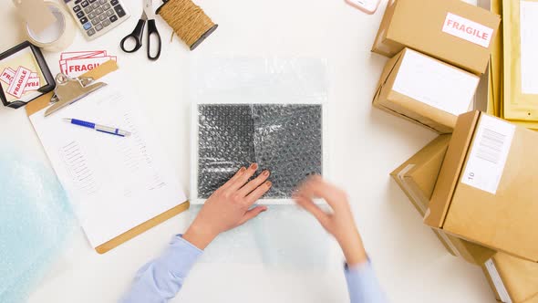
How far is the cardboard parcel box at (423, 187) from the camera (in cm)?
72.2
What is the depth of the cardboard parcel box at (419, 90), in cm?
72.0
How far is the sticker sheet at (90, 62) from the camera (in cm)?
81.1
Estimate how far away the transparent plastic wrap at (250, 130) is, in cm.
76.2
